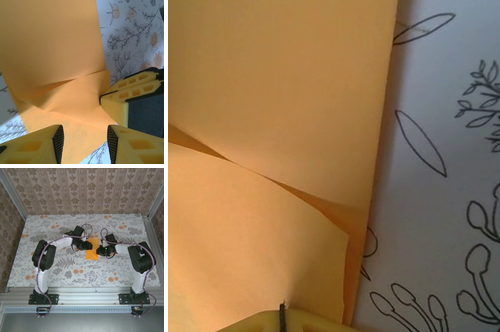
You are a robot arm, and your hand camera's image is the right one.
forward reach from the gripper tips to the paper near <256, 65> (millimetres) ... 18
side shift to align with the paper near <256, 65> (millimetres; use signs: + is right) ... -6
Tool tip up/down in camera frame to the paper near <256, 65> ... up
